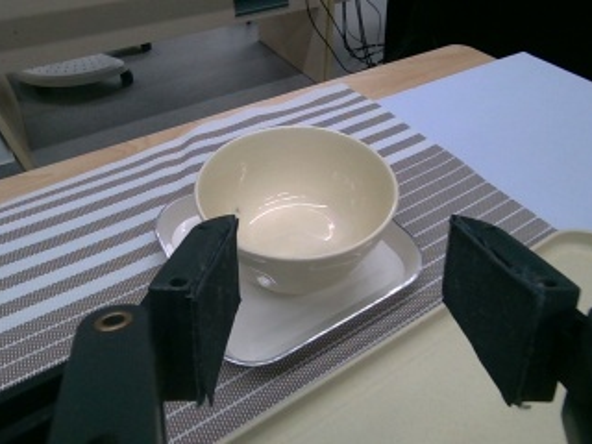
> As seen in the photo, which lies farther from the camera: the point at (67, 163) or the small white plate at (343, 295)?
The point at (67, 163) is the more distant one.
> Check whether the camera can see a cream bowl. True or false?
true
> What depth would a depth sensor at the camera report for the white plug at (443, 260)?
This photo doesn't show any white plug.
